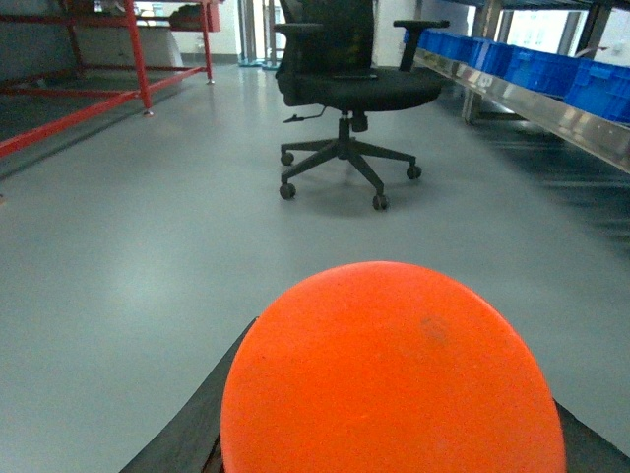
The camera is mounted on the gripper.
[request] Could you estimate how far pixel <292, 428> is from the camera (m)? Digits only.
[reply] 0.067
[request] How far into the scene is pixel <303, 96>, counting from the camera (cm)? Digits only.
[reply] 139.8
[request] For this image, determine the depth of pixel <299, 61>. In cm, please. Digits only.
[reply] 155.6
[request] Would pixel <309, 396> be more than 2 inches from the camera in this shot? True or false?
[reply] True.
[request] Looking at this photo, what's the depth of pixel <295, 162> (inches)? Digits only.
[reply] 75.8
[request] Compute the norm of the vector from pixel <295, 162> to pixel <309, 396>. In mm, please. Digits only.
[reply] 1909
